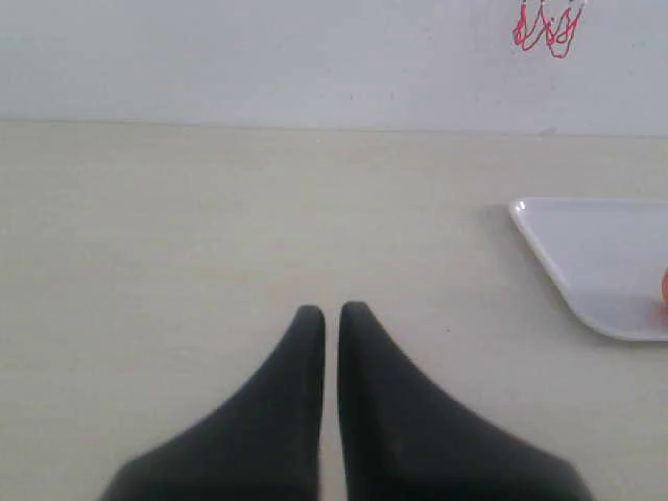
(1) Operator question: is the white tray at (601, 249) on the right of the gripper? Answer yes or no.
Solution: yes
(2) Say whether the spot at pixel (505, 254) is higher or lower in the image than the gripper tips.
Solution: higher
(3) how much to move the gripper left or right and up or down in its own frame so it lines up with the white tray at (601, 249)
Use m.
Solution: 0.245 m right, then 0.114 m down
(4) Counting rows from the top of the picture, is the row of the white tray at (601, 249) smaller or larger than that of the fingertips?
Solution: smaller
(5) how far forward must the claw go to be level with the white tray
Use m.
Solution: 0.335 m
